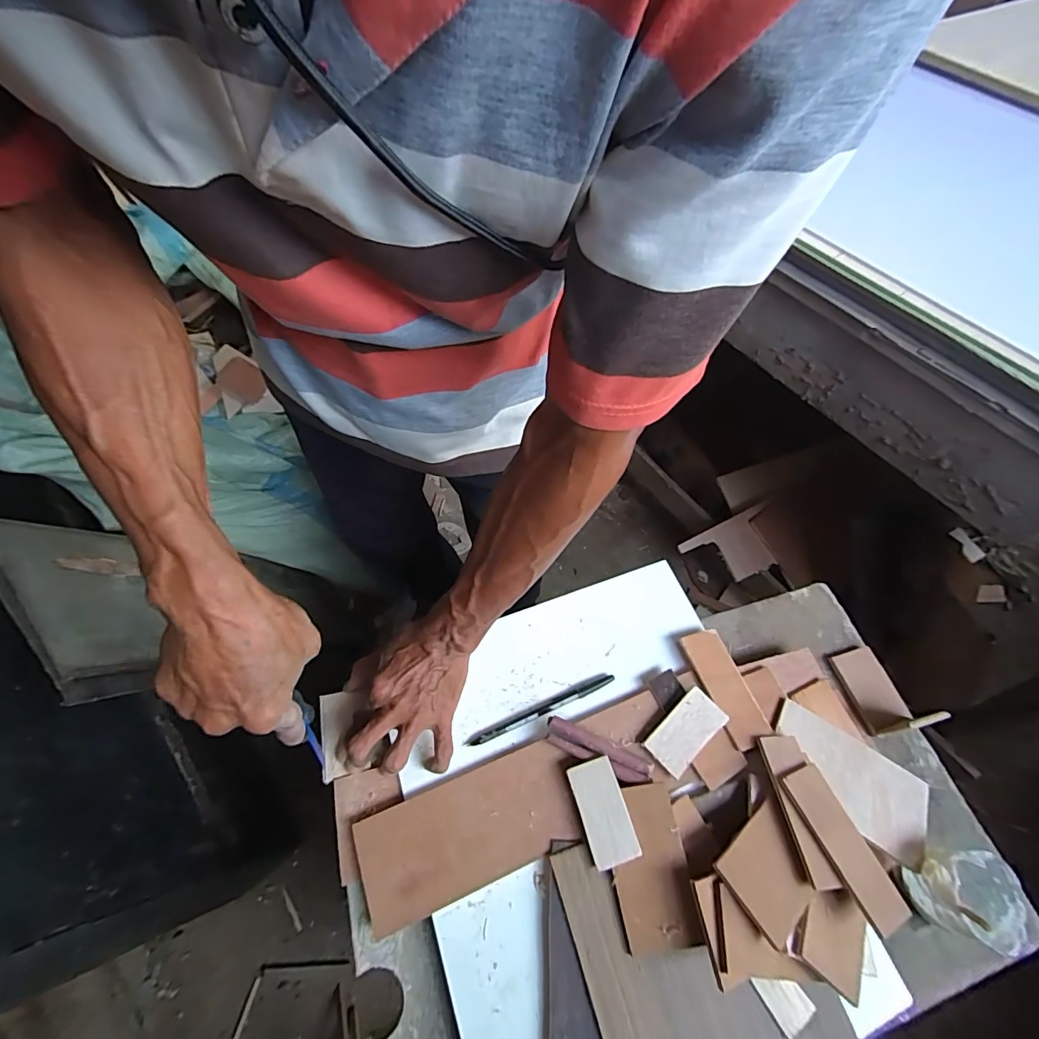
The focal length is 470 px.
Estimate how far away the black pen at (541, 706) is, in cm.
46.1
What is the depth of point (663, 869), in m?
0.39
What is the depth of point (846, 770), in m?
0.43
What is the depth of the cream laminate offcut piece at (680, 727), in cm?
43.8
